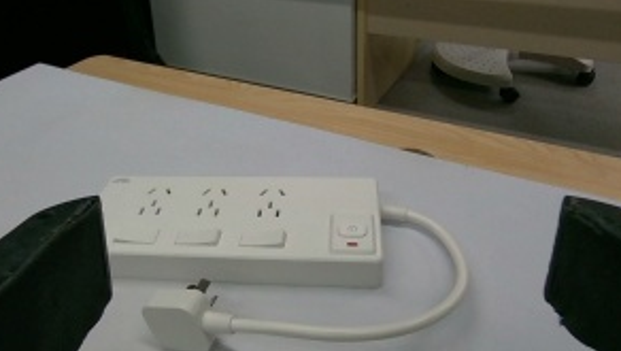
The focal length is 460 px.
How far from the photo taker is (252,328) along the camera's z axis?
0.237 m

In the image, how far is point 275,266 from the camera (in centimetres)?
29.3

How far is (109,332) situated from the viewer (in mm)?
275

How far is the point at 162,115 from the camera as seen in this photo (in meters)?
0.503

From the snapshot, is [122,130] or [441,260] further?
[122,130]

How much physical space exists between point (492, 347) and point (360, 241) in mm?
94

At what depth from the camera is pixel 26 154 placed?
17.84 inches

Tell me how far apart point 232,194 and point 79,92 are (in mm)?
346

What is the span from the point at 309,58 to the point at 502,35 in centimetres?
64.1

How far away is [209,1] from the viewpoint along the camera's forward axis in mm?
1751

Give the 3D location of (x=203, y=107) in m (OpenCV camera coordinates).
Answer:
(-0.122, -0.077, 0.517)

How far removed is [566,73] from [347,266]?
199.1 cm

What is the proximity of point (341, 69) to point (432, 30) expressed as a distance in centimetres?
33.9

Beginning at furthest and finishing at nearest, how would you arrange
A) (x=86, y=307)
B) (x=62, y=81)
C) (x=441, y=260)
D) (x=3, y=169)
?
1. (x=62, y=81)
2. (x=3, y=169)
3. (x=441, y=260)
4. (x=86, y=307)

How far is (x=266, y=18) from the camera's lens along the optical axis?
167.2cm

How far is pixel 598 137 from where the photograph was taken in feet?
5.151

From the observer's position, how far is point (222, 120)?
0.490 metres

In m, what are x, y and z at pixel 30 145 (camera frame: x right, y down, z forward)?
(-0.293, -0.031, 0.466)

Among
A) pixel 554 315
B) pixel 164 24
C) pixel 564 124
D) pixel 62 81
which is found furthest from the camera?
pixel 164 24

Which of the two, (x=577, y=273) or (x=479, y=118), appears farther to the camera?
(x=479, y=118)

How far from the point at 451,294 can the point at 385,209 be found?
9.3 cm

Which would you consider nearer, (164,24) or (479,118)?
(479,118)

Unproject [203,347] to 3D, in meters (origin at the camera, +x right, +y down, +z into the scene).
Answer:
(-0.060, 0.096, 0.254)
